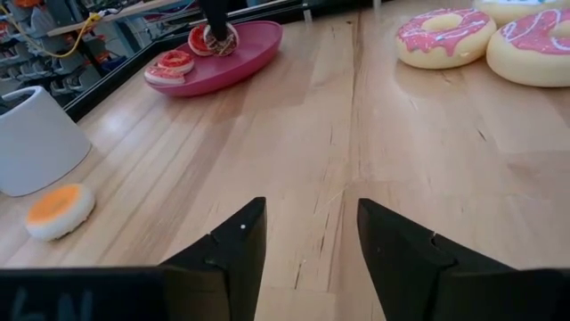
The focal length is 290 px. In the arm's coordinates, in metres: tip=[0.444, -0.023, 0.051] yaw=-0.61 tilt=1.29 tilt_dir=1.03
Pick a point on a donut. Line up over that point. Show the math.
Donut: pixel (442, 39)
Spot straight below the gripper: (333, 288)
Error right in the image ~ 0.121 m
Error up in the image ~ 0.180 m
Image right, in the arm's axes = (cos(yaw), sin(yaw)) = (cos(-0.61), sin(-0.61)) = (0.820, -0.573)
Image up, in the arm's axes = (-sin(yaw), cos(yaw)) = (0.573, 0.820)
Move = error right * image right + error up * image up = 0.121 * (0.820, -0.573) + 0.180 * (0.573, 0.820) = (0.202, 0.078) m
New position = tip + move = (0.444, -0.023) + (0.202, 0.078) = (0.646, 0.055) m
Distance to move = sqrt(0.202**2 + 0.078**2) = 0.217 m
Lined up before the move (within 0.02 m)? 0.217 >= 0.02, so no
